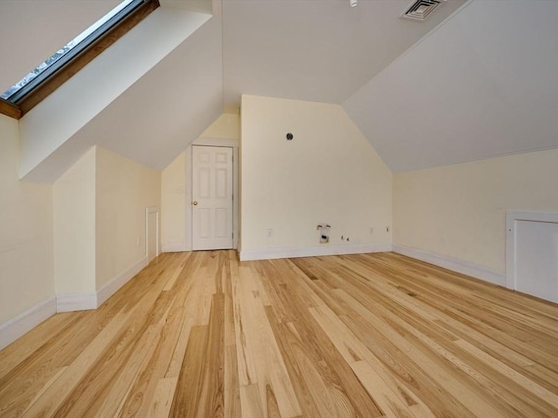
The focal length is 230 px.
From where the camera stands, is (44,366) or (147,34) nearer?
(44,366)

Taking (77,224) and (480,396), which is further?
(77,224)

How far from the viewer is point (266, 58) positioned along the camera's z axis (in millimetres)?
2370

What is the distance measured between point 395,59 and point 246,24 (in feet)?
5.03

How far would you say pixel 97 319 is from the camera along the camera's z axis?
1.69 meters

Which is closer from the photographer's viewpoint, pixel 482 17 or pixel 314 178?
pixel 482 17

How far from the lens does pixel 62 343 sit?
1.41 metres

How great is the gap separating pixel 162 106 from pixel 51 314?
192 cm

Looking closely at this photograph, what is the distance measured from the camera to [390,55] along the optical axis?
7.34ft

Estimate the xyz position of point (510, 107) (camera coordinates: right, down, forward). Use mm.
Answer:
(1992, -874, 1842)

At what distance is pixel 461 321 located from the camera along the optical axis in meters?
1.54

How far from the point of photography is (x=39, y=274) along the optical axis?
167cm

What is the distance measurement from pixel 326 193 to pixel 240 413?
2.99 metres

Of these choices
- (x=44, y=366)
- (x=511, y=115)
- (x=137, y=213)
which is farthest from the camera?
(x=137, y=213)

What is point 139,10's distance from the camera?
1.72 m

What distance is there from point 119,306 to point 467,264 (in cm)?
352

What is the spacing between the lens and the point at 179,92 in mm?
2327

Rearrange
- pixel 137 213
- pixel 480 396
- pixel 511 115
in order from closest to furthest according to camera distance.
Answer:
pixel 480 396, pixel 511 115, pixel 137 213

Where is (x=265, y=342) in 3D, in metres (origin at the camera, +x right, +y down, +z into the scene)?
(-0.07, 0.81, 1.37)

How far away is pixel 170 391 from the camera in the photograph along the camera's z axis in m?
1.03

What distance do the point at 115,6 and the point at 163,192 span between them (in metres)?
2.89

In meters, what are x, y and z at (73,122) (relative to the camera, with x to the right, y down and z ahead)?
(-1.36, -0.58, 1.58)

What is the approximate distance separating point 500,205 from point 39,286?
4037 millimetres
